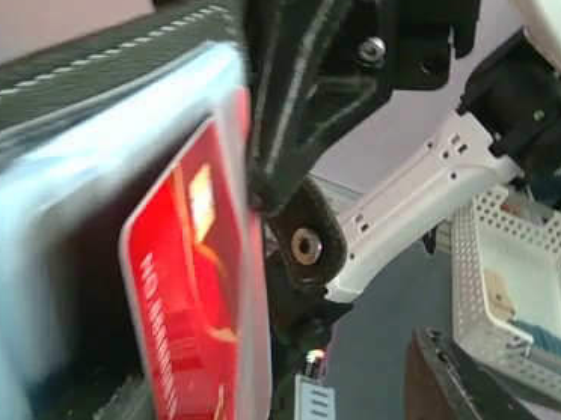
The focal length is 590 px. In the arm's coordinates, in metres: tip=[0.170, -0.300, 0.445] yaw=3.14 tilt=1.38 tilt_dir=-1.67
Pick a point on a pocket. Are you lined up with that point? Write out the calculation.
Pocket: at (193, 322)
Where the gripper would land if lowered straight down: (242, 417)
Error right in the image ~ -0.018 m
Error up in the image ~ -0.002 m
Image right, in the arm's axes = (cos(yaw), sin(yaw)) = (cos(3.14), sin(3.14)) = (-1.000, 0.002)
Image up, in the arm's axes = (-sin(yaw), cos(yaw)) = (-0.002, -1.000)
Move = error right * image right + error up * image up = -0.018 * (-1.000, 0.002) + (-0.002) * (-0.002, -1.000) = (0.018, 0.002) m
Goal = tip + move = (0.170, -0.300) + (0.018, 0.002) = (0.188, -0.298) m
Distance to move = sqrt(0.018**2 + 0.002**2) = 0.018 m
Lined up (within 0.02 m)? 0.018 < 0.02, so yes
